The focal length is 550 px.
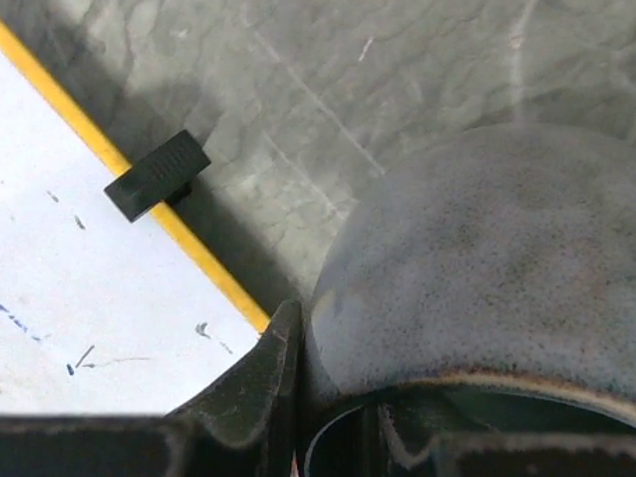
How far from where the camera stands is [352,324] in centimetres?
9.7

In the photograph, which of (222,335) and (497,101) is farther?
(222,335)

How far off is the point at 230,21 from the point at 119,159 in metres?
0.056

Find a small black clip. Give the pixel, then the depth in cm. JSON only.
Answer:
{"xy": [159, 172], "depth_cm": 16.5}

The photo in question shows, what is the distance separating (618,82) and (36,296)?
0.599 feet

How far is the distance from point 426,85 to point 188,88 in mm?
78

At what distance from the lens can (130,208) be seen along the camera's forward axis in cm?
16.6

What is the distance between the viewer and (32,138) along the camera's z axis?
0.173 metres

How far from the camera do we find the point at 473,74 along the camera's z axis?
14.4 centimetres

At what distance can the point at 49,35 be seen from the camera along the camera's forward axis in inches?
7.45

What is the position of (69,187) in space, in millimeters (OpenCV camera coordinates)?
(-79, -16, 176)

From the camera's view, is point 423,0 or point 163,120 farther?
point 163,120

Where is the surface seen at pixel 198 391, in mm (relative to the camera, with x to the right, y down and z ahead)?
(-20, 25, 90)

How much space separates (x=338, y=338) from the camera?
0.323 ft

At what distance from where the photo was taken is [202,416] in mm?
80

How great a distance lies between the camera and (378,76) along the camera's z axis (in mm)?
154

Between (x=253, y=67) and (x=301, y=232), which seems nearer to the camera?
(x=253, y=67)

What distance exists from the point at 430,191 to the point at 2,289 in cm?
14.7
